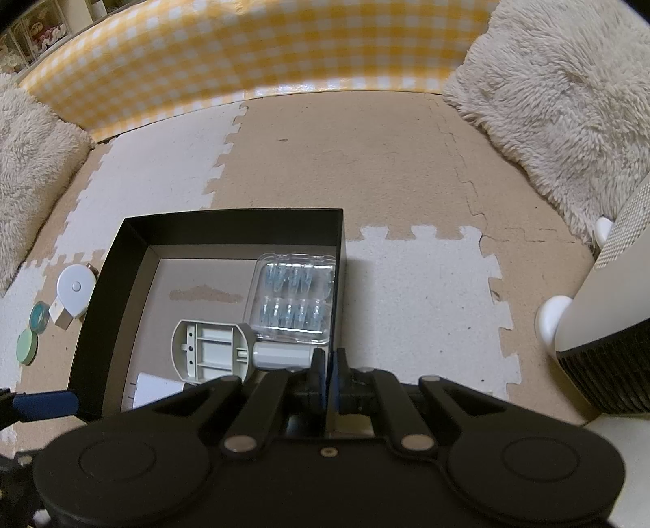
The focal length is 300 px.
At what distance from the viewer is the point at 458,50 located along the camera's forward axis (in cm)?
32.1

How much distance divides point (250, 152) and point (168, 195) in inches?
4.60

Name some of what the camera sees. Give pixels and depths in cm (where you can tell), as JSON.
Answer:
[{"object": "clear blister pack", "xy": [295, 299]}, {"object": "round white tape measure", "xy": [75, 288], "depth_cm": 24.4}, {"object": "yellow checked barrier", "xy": [244, 53], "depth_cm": 33.7}, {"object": "grey plastic holder", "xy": [211, 351], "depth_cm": 21.1}, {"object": "white appliance", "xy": [609, 309]}, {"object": "black open box", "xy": [228, 215], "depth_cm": 21.8}]

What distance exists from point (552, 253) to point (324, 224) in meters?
0.236

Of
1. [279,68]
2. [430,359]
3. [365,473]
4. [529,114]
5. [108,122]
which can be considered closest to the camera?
[365,473]

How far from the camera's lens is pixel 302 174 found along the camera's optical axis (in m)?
0.321

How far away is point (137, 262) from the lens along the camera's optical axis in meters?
0.245

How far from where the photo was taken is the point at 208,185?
0.329 metres

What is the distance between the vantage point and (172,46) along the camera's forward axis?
294 mm

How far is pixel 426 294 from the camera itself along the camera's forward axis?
24.4 centimetres

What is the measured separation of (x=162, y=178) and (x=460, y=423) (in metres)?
0.427

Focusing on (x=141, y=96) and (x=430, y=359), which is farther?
(x=141, y=96)

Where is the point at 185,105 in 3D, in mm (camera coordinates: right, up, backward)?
(-261, 311, -423)

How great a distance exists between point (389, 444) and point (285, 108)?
456 millimetres

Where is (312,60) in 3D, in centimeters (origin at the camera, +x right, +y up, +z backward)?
(-3.0, 32.8, -36.2)

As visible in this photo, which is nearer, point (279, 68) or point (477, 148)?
point (477, 148)

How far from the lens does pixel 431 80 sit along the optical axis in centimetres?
38.3

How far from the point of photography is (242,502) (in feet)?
0.127
